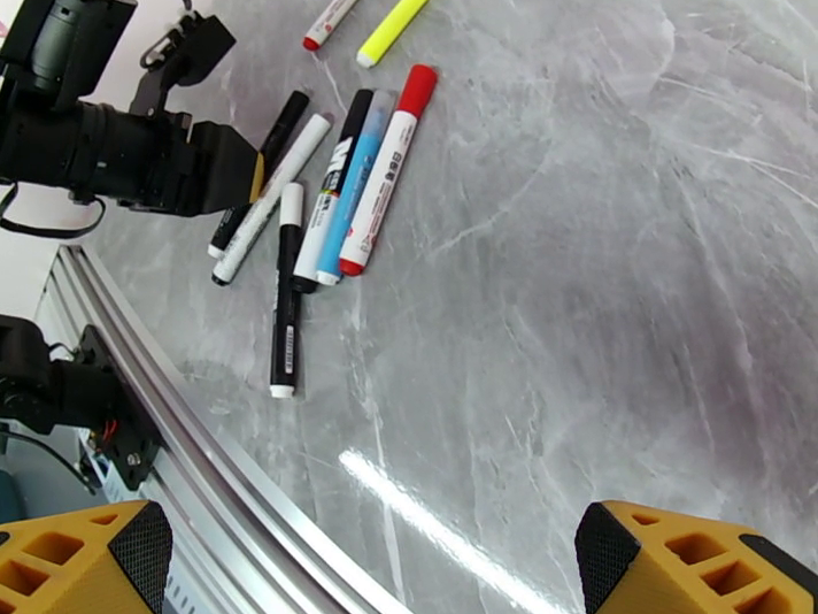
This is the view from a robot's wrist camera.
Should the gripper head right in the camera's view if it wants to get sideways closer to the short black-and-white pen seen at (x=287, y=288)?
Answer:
no
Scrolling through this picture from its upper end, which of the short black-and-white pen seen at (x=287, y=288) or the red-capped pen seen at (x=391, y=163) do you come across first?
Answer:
the red-capped pen
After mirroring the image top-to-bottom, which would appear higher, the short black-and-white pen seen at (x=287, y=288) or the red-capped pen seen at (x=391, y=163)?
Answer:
the short black-and-white pen
